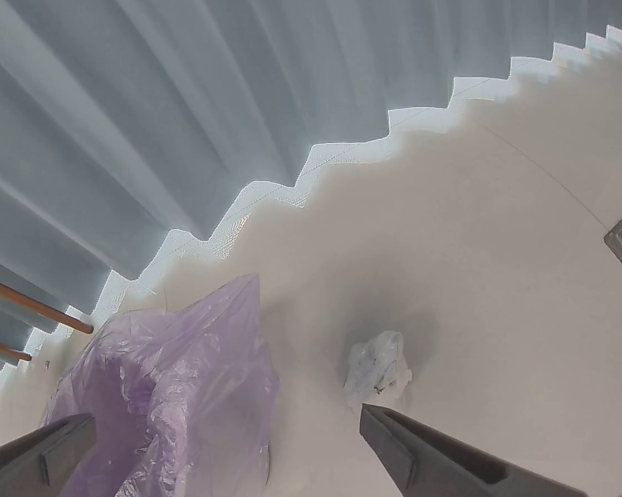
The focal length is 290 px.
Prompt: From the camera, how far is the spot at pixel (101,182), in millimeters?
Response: 476 mm

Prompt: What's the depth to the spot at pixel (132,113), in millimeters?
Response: 395 mm

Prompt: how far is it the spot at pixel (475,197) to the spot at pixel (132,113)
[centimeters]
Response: 61.3 cm

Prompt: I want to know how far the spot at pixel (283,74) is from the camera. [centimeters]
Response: 52.1 cm

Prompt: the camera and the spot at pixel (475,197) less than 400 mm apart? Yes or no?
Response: No

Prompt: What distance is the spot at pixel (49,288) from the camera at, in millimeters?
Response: 500 mm

